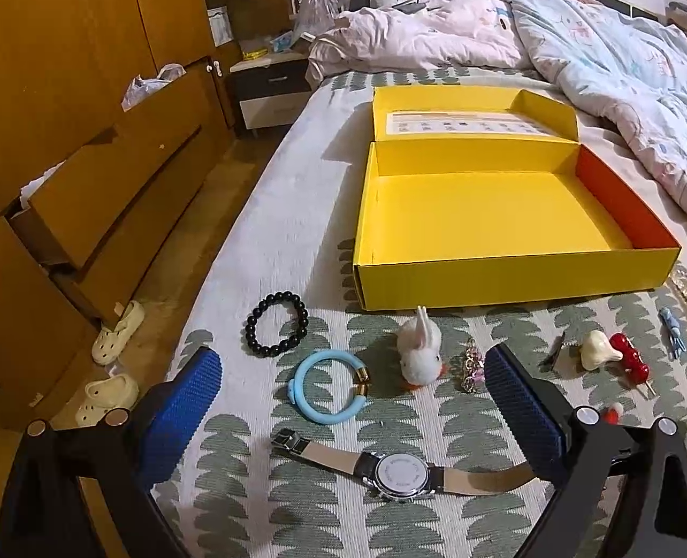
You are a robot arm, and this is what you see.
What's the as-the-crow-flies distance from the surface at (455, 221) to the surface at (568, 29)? 44.5 inches
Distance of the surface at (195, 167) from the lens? 43.9 inches
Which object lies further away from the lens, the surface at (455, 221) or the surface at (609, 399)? the surface at (455, 221)
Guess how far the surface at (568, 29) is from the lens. 28.3 inches
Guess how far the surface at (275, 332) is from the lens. 11.8 inches
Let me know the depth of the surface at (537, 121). 19.2 inches
